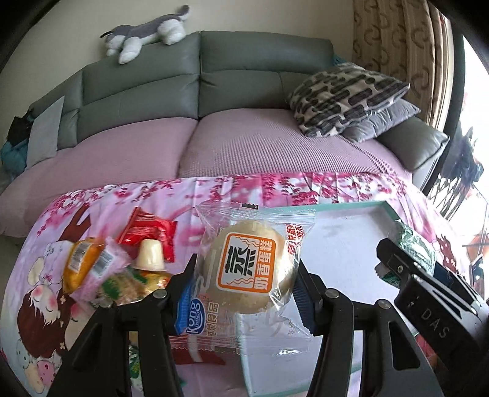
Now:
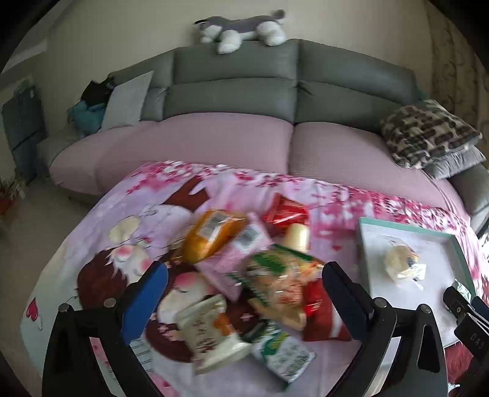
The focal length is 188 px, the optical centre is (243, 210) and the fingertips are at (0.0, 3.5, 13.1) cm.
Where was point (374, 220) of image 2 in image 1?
[260, 208]
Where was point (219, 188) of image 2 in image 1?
[100, 213]
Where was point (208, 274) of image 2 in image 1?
[80, 303]
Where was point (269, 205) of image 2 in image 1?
[128, 223]
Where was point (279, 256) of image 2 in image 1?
[118, 280]
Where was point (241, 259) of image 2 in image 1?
[96, 286]
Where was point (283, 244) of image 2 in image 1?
[134, 265]
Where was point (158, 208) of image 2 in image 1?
[54, 246]
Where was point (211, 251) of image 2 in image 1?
[79, 281]
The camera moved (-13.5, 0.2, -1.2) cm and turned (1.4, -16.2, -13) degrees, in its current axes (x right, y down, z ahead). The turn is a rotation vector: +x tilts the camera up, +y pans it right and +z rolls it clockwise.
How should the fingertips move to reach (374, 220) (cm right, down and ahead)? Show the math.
Match in image 1: (260, 208)
Lens distortion: too large to triangulate
Depth ≈ 25.7 cm
Right of the camera ≈ 21.8 cm
Down from the camera ≈ 1.6 cm
Offset = (right, down, depth) − fingertips = (21.8, 1.6, 25.7) − (0.0, 3.5, 13.1) = (21.8, -1.9, 12.6) cm
Between the fingers? no
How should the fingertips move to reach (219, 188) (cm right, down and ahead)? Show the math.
Match in image 1: (100, 213)
Lens distortion: too large to triangulate
Depth ≈ 36.1 cm
Right of the camera = (x − centre x) × depth / focal length = (219 − 243) × 36.1 / 188 = -4.6 cm
Down from the camera = (y − centre y) × depth / focal length = (188 − 210) × 36.1 / 188 = -4.2 cm
Offset = (right, down, depth) − fingertips = (-4.6, -4.2, 36.1) − (0.0, 3.5, 13.1) = (-4.6, -7.7, 23.0) cm
Between the fingers? no
